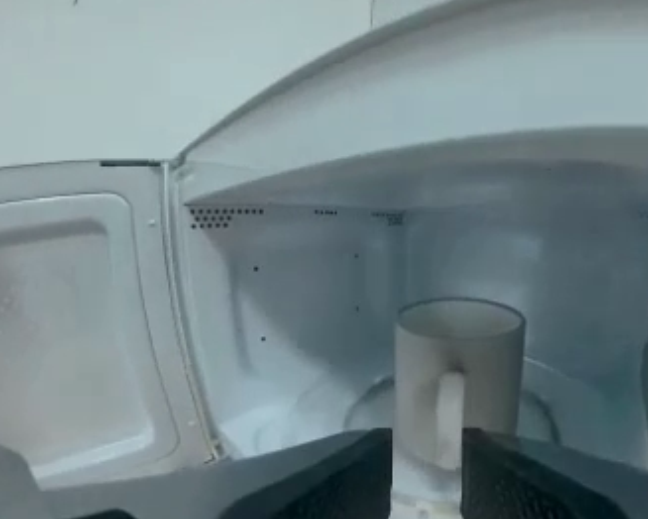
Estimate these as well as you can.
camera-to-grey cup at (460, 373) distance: 13.0cm.
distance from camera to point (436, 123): 6.5cm.
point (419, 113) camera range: 6.8cm.
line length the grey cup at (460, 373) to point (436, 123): 11.8cm.
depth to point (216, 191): 17.2cm.
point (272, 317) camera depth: 28.4cm.
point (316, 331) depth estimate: 31.8cm.
